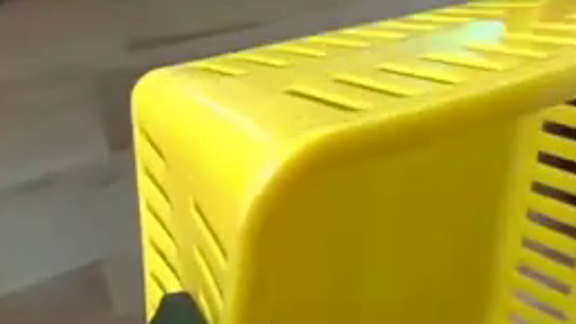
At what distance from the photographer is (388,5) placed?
46.5cm

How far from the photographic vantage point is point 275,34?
401mm

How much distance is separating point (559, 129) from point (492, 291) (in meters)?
0.048

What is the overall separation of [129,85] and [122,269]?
87 millimetres

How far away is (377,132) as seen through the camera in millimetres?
75

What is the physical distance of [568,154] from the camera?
20.0 cm

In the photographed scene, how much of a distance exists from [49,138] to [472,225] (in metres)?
0.189

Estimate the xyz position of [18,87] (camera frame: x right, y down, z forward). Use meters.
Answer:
(-0.117, -0.033, 0.300)

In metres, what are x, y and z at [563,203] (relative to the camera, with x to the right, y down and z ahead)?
(0.071, 0.011, 0.203)

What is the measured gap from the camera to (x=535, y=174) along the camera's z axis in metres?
0.205

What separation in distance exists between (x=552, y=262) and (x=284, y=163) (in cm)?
15.8

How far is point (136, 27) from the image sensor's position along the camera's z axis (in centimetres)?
34.2

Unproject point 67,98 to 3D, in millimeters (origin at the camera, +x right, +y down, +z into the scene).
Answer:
(-99, -29, 315)

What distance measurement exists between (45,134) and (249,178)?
0.257m

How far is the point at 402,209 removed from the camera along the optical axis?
7.15 inches

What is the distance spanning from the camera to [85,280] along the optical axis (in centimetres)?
31.4

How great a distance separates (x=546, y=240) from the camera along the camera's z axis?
20.8cm
